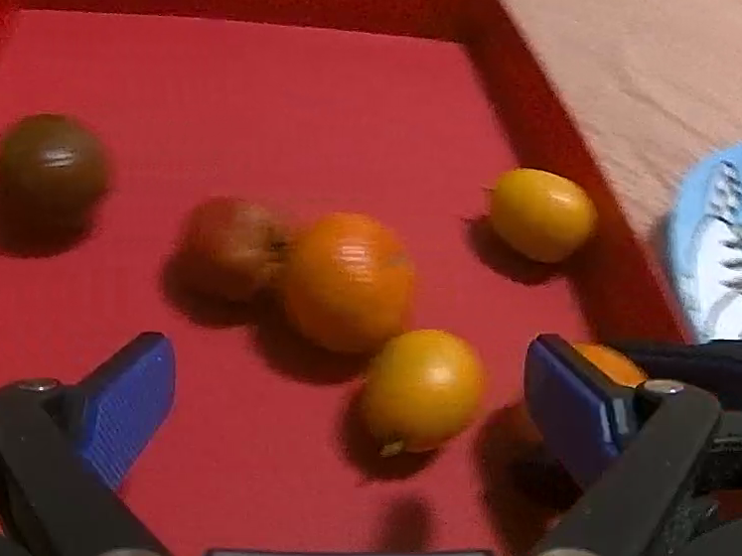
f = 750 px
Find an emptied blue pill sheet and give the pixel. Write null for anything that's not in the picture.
null
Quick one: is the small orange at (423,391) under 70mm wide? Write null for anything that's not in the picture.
yes
